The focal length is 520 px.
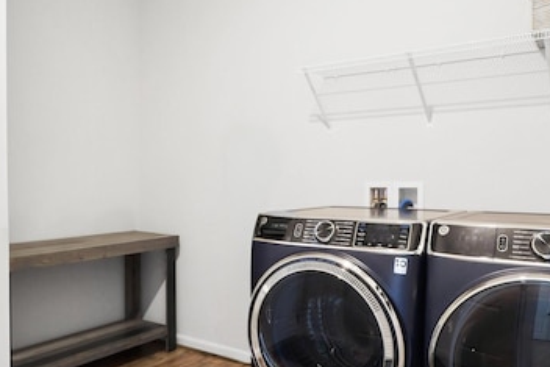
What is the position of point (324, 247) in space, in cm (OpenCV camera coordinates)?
(17, 22, 182)

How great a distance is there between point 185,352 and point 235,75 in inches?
66.3

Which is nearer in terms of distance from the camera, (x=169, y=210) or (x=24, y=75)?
(x=24, y=75)

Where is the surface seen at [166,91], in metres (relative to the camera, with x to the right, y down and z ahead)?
(-0.69, -0.58, 3.25)

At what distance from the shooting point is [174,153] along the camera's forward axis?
10.6 feet

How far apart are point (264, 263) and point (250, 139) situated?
1119 millimetres

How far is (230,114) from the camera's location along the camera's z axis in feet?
9.82

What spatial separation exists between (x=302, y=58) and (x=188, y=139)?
0.88 m

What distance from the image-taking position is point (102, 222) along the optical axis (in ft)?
10.3

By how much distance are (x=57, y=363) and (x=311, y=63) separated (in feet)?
6.52

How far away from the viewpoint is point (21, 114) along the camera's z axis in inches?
106

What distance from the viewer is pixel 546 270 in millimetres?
1458

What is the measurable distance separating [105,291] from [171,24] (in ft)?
5.64

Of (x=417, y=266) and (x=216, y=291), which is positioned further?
(x=216, y=291)

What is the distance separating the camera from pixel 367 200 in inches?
100

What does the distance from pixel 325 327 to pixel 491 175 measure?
981 millimetres

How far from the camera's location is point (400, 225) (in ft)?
5.74

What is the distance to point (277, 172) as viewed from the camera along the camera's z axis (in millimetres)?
2838

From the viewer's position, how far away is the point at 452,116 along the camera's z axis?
2345mm

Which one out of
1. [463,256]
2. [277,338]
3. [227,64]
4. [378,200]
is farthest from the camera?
[227,64]

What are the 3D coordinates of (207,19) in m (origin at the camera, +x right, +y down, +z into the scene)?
(-0.41, -0.98, 3.07)

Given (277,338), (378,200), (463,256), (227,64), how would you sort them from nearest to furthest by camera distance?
(463,256), (277,338), (378,200), (227,64)

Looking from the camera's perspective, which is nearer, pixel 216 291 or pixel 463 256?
pixel 463 256
